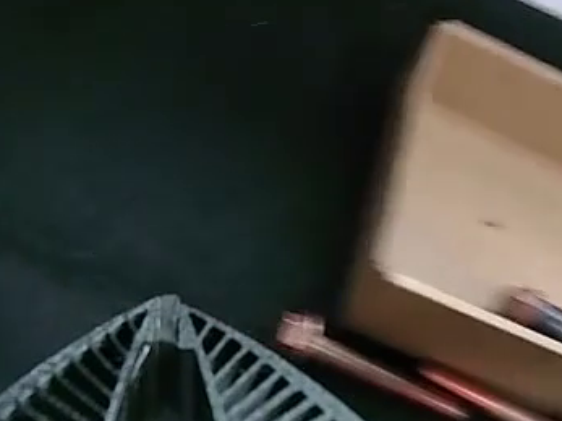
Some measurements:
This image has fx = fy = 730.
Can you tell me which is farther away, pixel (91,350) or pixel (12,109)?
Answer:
Pixel (12,109) is further.
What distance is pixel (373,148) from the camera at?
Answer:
It's 336 mm away.
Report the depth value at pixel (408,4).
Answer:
Depth: 418 mm.
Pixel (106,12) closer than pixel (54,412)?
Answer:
no
